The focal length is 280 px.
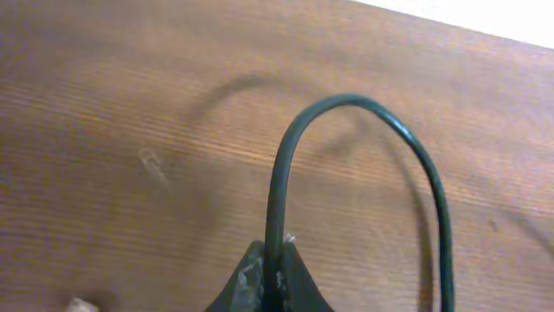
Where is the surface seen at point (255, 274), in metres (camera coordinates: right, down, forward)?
(-0.005, 0.029, 0.069)

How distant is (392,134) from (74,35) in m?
0.203

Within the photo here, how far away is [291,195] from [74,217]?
0.340ft

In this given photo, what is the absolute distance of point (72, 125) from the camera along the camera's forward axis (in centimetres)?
14.6

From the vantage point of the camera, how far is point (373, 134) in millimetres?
173

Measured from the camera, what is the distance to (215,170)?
0.487 feet

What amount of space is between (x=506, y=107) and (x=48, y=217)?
286 mm

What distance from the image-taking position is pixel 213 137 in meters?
0.156

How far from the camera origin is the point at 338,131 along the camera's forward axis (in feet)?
0.558

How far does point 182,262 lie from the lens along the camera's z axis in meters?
0.128

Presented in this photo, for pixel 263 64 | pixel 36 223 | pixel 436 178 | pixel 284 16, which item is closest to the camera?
pixel 36 223

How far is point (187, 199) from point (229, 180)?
23 mm

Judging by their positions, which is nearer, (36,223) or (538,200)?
(36,223)

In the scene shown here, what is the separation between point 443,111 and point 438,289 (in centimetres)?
11.4

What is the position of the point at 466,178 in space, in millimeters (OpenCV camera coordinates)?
(115, 14, 171)

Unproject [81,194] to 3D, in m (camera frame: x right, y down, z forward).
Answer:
(-0.094, 0.018, 0.133)

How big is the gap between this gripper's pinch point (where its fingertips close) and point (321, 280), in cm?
5.2

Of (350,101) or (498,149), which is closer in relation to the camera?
(350,101)

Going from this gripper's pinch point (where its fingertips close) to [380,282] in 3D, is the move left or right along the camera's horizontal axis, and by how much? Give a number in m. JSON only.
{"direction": "right", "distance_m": 0.052}

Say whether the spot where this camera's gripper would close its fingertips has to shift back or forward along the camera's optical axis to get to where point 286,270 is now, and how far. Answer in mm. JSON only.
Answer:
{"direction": "back", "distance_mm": 24}

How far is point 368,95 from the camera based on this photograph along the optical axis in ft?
0.605

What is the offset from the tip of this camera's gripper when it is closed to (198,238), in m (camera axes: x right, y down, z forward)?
(-0.037, 0.005, 0.038)

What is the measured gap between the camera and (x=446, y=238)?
0.488ft

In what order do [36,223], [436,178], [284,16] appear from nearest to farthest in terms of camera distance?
[36,223], [436,178], [284,16]

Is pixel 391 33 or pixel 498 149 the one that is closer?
pixel 498 149

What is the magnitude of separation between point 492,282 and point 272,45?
18.9cm

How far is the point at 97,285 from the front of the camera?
11.9 cm
